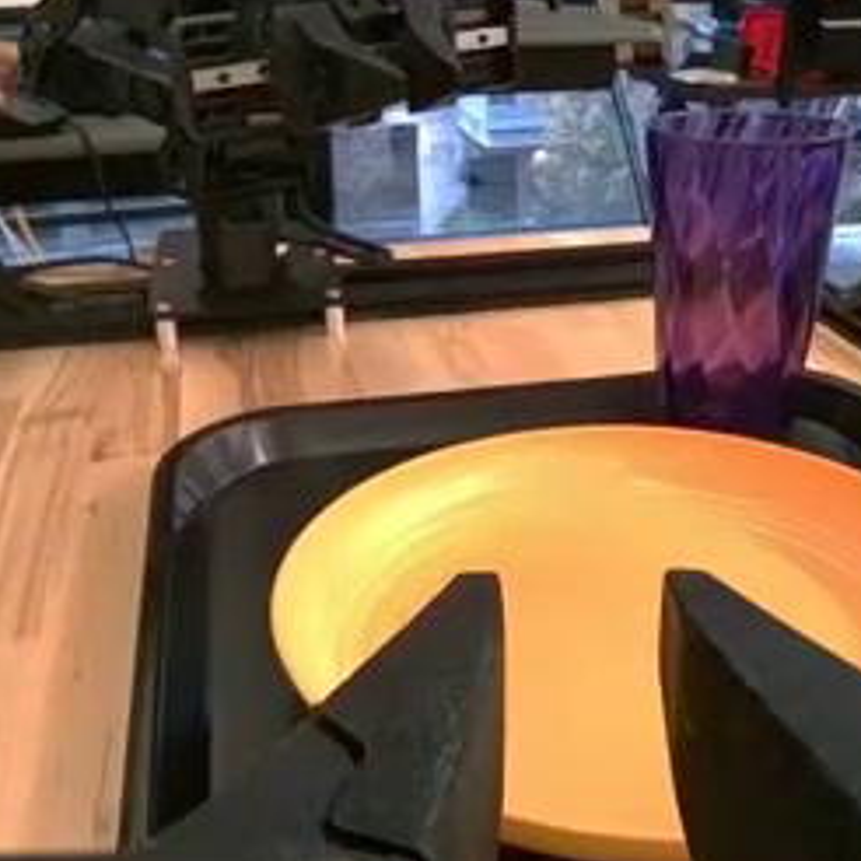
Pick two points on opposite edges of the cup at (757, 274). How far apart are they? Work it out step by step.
Actual size ≈ 7.3 cm
Endpoints: (656, 274), (820, 274)
Size in the image = 820 − 656 = 164 px
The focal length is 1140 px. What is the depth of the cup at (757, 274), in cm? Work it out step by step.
Depth = focal length × actual size / size in the image = 1140 × 7.3 / 164 = 50.7 cm
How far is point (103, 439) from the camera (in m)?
0.59
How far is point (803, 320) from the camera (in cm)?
52.0
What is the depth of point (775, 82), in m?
2.33
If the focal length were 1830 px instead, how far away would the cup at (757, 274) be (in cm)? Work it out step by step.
Depth = focal length × actual size / size in the image = 1830 × 7.3 / 164 = 81.5 cm
